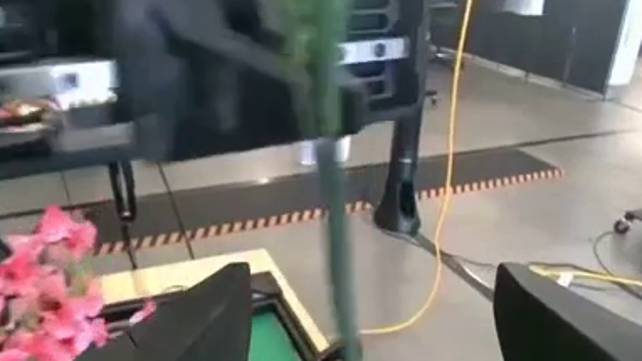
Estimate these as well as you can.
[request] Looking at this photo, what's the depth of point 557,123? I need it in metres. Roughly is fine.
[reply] 5.01
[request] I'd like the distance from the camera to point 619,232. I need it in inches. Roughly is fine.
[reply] 119
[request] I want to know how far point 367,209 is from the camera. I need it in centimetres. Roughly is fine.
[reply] 323
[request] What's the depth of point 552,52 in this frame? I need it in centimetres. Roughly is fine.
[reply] 570
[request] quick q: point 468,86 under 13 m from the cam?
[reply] Yes.
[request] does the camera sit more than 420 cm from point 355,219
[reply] No.
